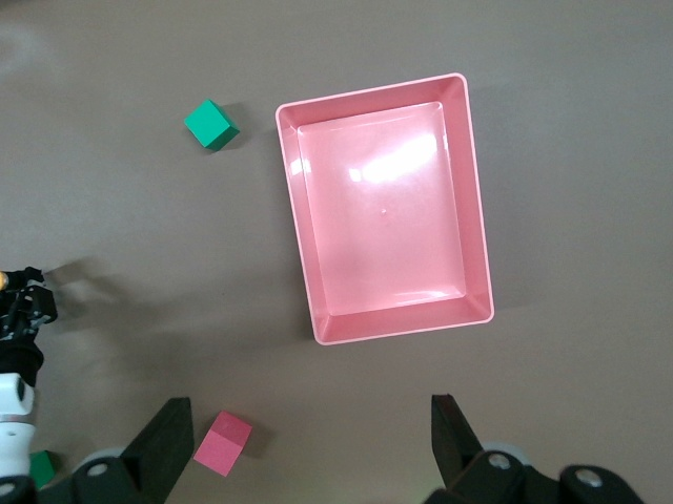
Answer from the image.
Please work out how wide the pink plastic tray is.
[A] 24.4 cm
[B] 43.3 cm
[C] 76.8 cm
[A] 24.4 cm
How broad is the green cube at x=208, y=123?
[A] 5.5 cm
[B] 13.3 cm
[C] 20.7 cm
[D] 8.5 cm
[A] 5.5 cm
what is distance of the pink plastic tray to the camera
[A] 98.2 cm
[B] 60.8 cm
[C] 158.7 cm
[D] 37.6 cm
[B] 60.8 cm
